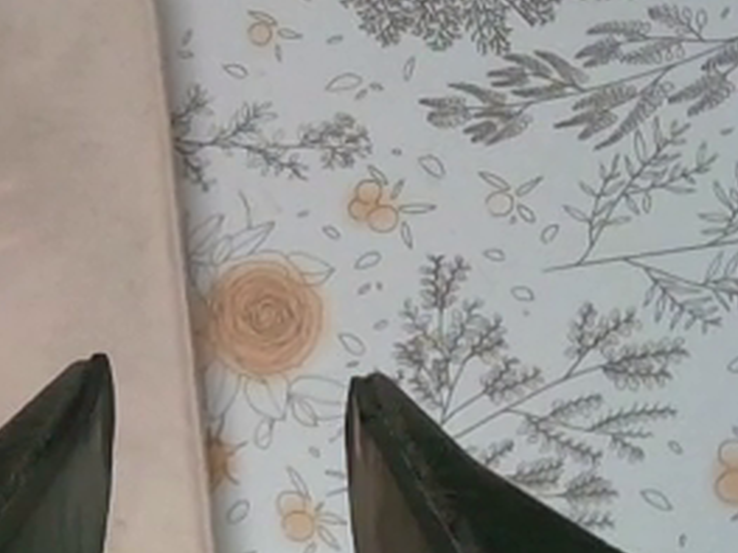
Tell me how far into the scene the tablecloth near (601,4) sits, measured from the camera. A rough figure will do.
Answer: Looks like 34 cm.
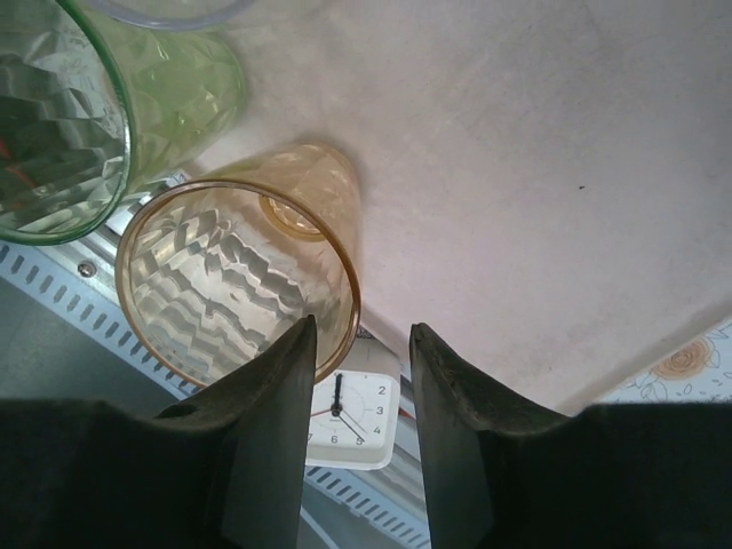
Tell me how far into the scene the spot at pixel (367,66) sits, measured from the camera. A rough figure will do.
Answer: Looks like 24 cm.
